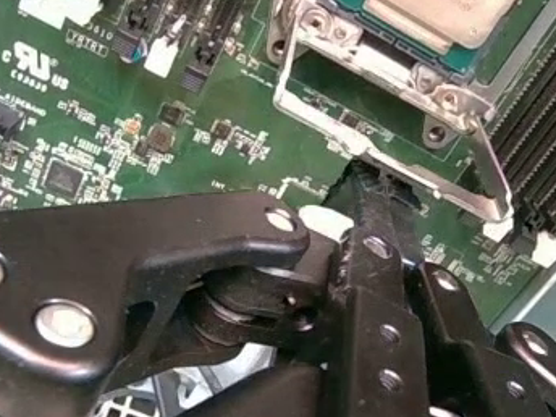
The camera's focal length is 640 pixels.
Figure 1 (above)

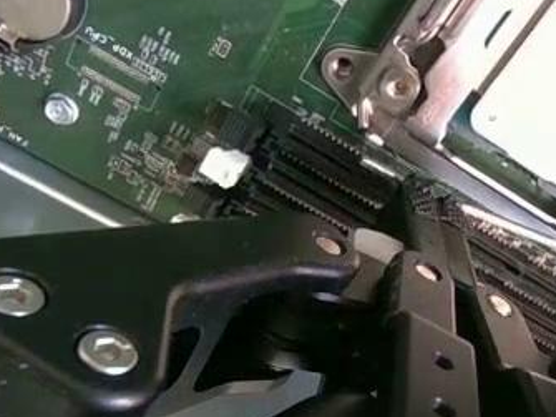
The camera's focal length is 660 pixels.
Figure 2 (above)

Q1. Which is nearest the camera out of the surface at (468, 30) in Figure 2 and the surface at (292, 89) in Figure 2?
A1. the surface at (468, 30) in Figure 2

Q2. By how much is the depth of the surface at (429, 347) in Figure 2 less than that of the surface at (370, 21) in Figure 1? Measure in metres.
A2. 0.095 meters

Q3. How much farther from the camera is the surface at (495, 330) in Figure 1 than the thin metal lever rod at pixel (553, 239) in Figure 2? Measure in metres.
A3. 0.077 meters

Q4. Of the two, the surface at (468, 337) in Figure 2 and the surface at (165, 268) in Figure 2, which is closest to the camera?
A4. the surface at (165, 268) in Figure 2

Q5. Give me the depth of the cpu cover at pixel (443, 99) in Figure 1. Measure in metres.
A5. 0.194 meters

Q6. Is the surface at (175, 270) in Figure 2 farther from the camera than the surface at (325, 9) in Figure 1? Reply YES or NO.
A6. NO

